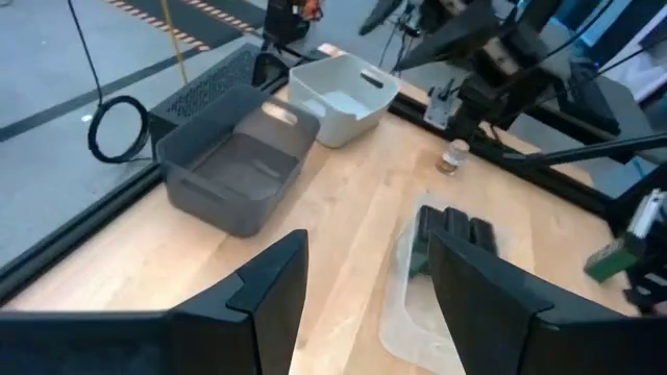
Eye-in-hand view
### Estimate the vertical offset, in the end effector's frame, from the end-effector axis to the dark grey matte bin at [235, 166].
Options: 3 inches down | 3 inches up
3 inches down

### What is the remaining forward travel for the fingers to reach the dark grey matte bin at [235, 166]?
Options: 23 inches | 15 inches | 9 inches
15 inches

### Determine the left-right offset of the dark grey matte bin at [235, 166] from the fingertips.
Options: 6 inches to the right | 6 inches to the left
6 inches to the left

